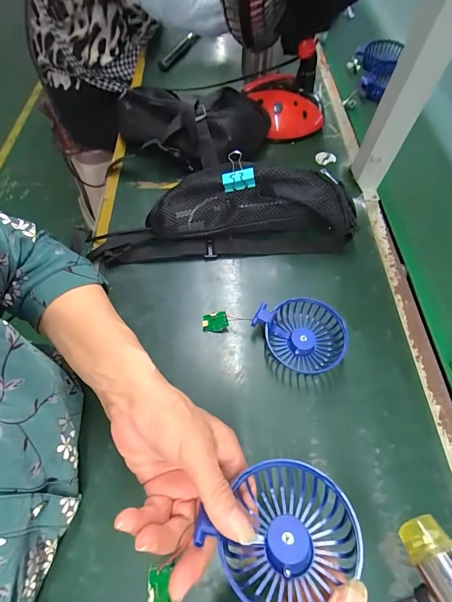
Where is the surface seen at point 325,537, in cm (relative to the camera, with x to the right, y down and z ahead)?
(6.9, 16.5, 21.9)

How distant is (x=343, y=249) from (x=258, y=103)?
0.303 metres

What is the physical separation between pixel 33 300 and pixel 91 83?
2.367 ft

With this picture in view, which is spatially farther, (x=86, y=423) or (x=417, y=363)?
(x=417, y=363)

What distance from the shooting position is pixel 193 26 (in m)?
0.628

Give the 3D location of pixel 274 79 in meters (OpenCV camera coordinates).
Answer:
(0.090, -0.415, 0.575)

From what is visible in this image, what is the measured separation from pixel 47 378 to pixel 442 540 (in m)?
0.298

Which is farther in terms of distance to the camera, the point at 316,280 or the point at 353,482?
the point at 316,280

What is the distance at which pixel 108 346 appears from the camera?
261 mm

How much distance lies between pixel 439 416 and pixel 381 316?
0.122 meters

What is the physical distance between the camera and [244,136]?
49.6cm

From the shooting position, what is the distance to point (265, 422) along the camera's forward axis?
0.331m

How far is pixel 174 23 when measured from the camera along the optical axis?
0.646 metres

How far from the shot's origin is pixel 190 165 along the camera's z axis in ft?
1.585

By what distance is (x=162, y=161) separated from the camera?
0.497 m

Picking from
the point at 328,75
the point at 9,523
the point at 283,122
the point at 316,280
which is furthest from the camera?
the point at 328,75

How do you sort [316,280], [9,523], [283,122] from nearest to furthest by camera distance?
[9,523], [316,280], [283,122]

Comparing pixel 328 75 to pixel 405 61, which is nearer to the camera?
pixel 405 61

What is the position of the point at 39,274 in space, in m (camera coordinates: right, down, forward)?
(-0.179, -0.025, 0.291)

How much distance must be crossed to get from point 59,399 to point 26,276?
0.120m

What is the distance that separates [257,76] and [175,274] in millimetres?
422

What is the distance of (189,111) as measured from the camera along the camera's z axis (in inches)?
18.08
